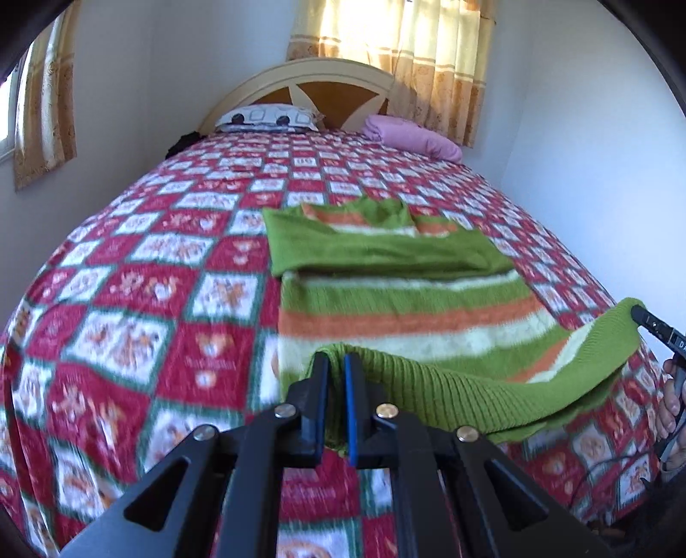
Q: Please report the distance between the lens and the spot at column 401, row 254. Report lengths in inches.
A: About 14 inches.
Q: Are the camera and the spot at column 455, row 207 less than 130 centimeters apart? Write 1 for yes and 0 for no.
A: 1
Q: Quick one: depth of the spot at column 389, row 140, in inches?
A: About 47 inches.
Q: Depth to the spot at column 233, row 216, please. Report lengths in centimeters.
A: About 43 centimeters.
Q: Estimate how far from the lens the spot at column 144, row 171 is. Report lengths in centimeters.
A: About 135 centimeters.
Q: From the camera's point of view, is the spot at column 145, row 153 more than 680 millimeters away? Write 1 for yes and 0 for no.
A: 1
